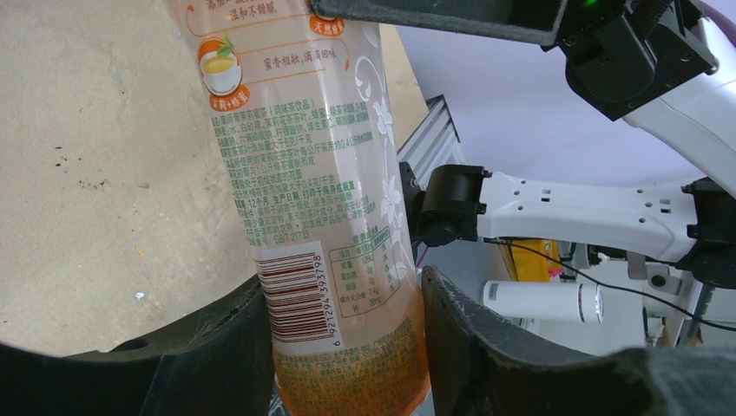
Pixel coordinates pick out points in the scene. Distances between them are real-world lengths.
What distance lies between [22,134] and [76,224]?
63 millimetres

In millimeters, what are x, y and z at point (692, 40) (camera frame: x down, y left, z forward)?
(-97, -181, 209)

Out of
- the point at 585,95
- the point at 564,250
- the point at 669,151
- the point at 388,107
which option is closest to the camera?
the point at 388,107

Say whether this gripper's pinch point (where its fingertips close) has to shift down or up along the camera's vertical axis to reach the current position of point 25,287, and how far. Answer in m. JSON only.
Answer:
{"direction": "down", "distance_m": 0.023}

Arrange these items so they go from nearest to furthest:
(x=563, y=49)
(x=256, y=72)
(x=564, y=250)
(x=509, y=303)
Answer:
(x=256, y=72) → (x=563, y=49) → (x=509, y=303) → (x=564, y=250)

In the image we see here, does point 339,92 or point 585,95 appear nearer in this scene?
point 339,92

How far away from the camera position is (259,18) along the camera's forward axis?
0.087 meters

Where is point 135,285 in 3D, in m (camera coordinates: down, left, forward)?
(0.055, 0.179, 0.279)

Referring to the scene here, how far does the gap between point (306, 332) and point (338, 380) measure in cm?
1.7

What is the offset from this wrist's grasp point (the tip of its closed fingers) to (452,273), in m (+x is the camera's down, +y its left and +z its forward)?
(0.087, -0.150, 0.524)

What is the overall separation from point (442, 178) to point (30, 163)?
1.186 ft

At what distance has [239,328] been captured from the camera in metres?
0.089

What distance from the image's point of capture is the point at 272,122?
3.62 inches

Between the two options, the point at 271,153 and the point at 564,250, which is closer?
the point at 271,153

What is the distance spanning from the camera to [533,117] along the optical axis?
2.112ft

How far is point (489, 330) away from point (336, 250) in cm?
4.3

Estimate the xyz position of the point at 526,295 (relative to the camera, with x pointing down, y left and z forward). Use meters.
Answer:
(0.159, -0.290, 0.704)

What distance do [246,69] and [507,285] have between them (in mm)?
741

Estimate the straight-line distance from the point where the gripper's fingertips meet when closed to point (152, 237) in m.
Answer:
0.219

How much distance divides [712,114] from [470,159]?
519mm

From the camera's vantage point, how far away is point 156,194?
11.64 inches

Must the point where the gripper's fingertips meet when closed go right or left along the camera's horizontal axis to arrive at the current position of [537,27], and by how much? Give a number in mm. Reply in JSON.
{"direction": "right", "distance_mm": 56}

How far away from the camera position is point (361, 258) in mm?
103

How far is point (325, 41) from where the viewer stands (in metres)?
0.090

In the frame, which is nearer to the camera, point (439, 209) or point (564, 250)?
point (439, 209)

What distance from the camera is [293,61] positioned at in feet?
0.292

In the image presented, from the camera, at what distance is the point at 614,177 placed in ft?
2.097
